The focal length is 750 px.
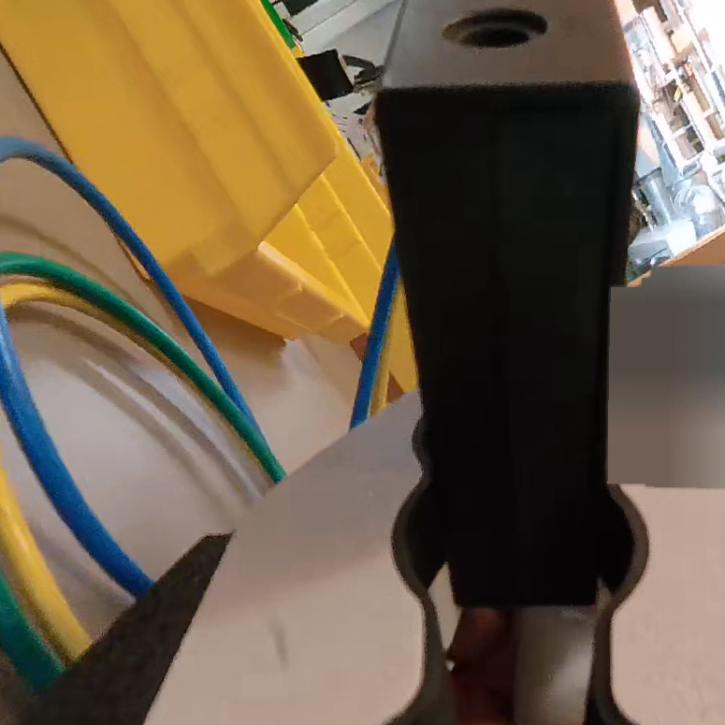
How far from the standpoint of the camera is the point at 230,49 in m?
0.350

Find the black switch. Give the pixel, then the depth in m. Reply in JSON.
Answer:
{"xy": [511, 266], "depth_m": 0.086}

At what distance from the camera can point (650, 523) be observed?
0.285ft

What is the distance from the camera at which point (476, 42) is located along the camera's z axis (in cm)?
8.9

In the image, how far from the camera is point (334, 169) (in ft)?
1.819
